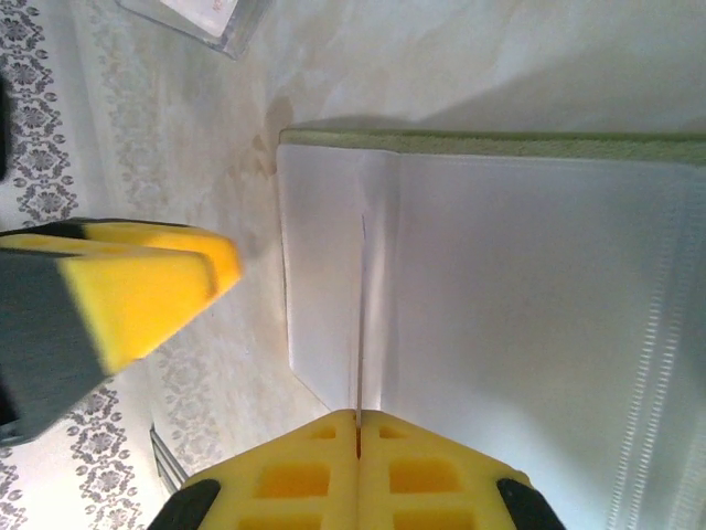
Q1. Is the point at x=445, y=357 in excess of 200 mm from the lens?
a: Yes b: No
A1. b

Q2. Identify whichever of the point at x=217, y=16 and the point at x=49, y=265 lies farther from the camera.
a: the point at x=49, y=265 b: the point at x=217, y=16
A2. b

Q3. From the camera, how far is the point at x=354, y=351?
a: 144 mm b: 67 mm
A3. a

Q4. What distance separates the point at x=635, y=97 from the camera?
a: 136 mm b: 74 mm
A4. b

Q5. From this vantage point, how far off is the point at x=503, y=216?
a: 156 mm b: 86 mm
A5. b

